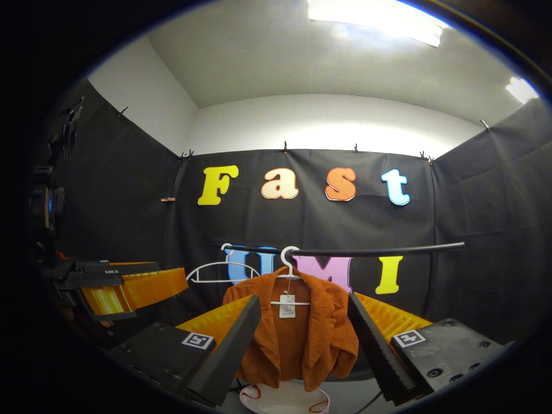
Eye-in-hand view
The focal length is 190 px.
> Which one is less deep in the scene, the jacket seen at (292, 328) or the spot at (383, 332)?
spot at (383, 332)
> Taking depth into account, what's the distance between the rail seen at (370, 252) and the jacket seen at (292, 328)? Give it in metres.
0.36
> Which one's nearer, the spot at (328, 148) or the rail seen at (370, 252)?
rail seen at (370, 252)
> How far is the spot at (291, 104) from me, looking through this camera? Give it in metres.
1.94
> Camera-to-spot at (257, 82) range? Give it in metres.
1.78
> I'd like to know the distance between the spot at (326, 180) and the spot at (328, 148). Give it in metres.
0.32
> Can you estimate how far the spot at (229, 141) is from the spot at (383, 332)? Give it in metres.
2.05
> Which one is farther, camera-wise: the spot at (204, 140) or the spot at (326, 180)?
spot at (204, 140)
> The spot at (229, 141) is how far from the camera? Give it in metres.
1.82
